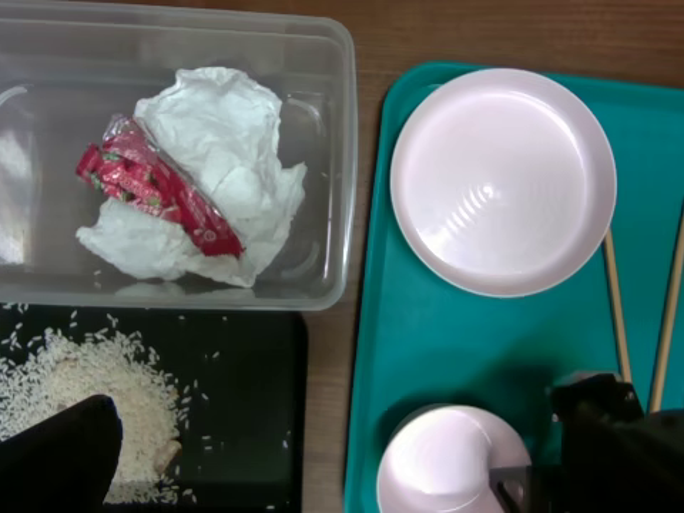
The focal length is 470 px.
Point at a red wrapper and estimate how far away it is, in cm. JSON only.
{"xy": [128, 170], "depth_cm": 34.7}
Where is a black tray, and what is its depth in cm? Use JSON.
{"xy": [242, 478], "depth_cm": 38.2}
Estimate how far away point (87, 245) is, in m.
0.36
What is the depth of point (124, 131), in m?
0.34
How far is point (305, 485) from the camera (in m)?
0.39
